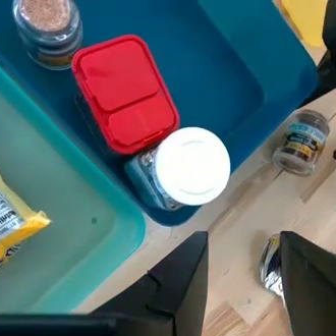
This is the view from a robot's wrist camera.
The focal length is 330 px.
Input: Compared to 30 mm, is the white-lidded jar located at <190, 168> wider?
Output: yes
